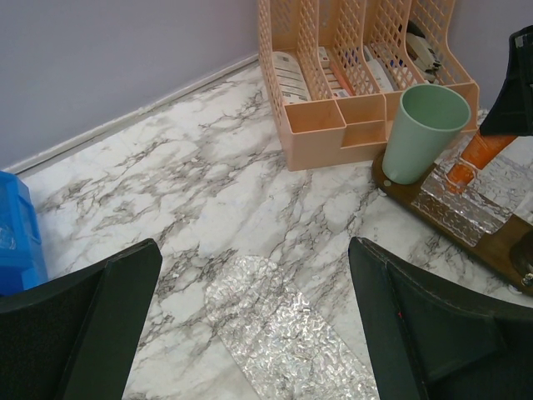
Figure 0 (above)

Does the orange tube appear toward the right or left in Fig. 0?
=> Right.
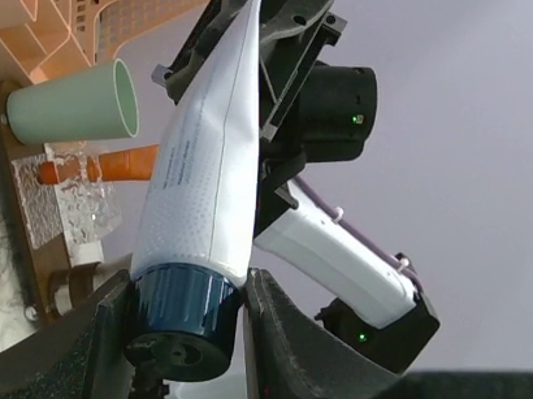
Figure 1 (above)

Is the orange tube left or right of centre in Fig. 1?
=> Left.
